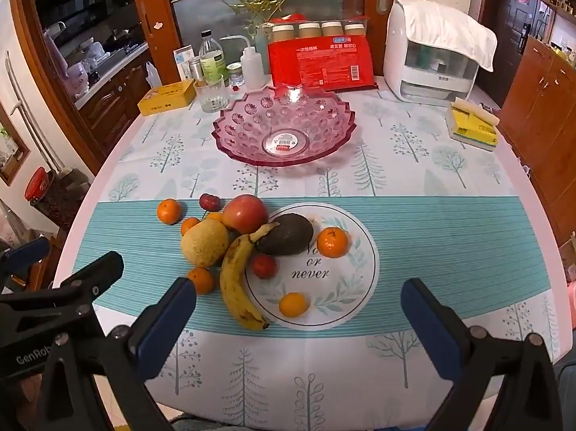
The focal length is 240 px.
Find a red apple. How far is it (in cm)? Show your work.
Position in the image: (244, 213)
Opposite edges: (226, 227), (262, 201)
Apparent size = sqrt((262 - 226)^2 + (227 - 201)^2) = 44 px
Actual size: about 6.4 cm
Depth = focal length * actual size / apparent size = 240 * 6.4 / 44 = 34.9 cm
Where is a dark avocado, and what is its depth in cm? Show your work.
Position in the image: (286, 238)
Opposite edges: (262, 236), (313, 232)
Apparent size = sqrt((313 - 262)^2 + (236 - 232)^2) = 51 px
Actual size: about 6.9 cm
Depth = focal length * actual size / apparent size = 240 * 6.9 / 51 = 32.5 cm
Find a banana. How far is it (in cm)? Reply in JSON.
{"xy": [238, 276], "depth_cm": 31.3}
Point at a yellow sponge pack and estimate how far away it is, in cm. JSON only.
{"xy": [473, 125], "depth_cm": 45.7}
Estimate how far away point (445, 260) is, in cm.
33.6
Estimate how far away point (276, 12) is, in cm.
56.1
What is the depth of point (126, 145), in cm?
55.1
